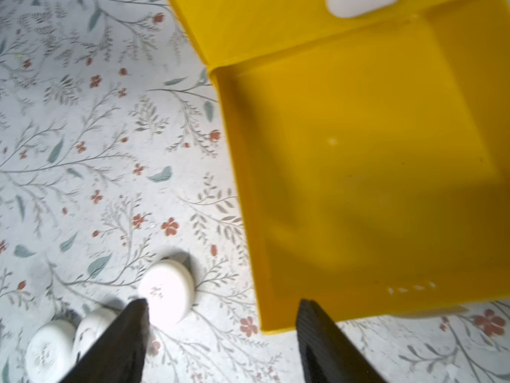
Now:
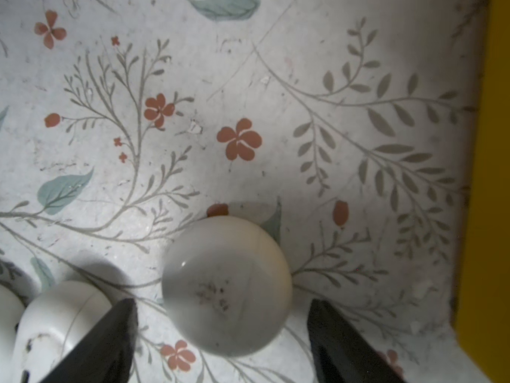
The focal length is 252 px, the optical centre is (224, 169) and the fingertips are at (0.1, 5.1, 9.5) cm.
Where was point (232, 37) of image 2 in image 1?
[163, 187]
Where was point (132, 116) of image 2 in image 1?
[128, 225]
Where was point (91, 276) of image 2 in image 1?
[109, 307]
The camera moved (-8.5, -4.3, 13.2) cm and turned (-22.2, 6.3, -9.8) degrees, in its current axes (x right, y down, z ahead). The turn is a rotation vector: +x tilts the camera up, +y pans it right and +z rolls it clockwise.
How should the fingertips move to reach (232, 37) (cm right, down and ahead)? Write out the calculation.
Match in image 1: (163, 187)
Lens distortion: small
Corrected for the turn = (163, 187) rotated by (22.2, -6.3, 9.8) degrees = (134, 71)
Shift in x = 134 − 232 = -98 px
Pixels from centre = 134 − 224 = -90 px
Depth = (focal length × move right − pixels from centre × move ahead) / shift = (252 × (-8.5) − (-90) × 13.2) / (-98) = (-2142 − (-1188)) / (-98) = -954 / (-98) = 9.7 cm
Right of the camera ≈ 0.3 cm
Down from the camera ≈ -4.7 cm
From the fingertips = (right, down, depth) − fingertips = (0.3, -4.7, 9.7) − (0.1, 5.1, 9.5) = (0.2, -9.8, 0.2) cm
If I closed now, would that point be between the fingertips? no
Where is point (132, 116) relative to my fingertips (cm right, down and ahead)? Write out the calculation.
Match in image 1: (128, 225)
Lens distortion: small
Corrected for the turn = (128, 225) rotated by (22.2, -6.3, 9.8) degrees = (94, 106)
Shift in x = 94 − 132 = -38 px
Pixels from centre = 94 − 224 = -130 px
Depth = (focal length × move right − pixels from centre × move ahead) / shift = (252 × (-8.5) − (-130) × 13.2) / (-38) = (-2142 − (-1716)) / (-38) = -426 / (-38) = 11.2 cm
Right of the camera = (x − centre x) × depth / focal length = (132 − 224) × 11.2 / 252 = -4.1 cm
Down from the camera = (y − centre y) × depth / focal length = (116 − 169) × 11.2 / 252 = -2.4 cm
From the fingertips = (right, down, depth) − fingertips = (-4.1, -2.4, 11.2) − (0.1, 5.1, 9.5) = (-4.2, -7.5, 1.7) cm
If I closed now, would that point be between the fingertips? no
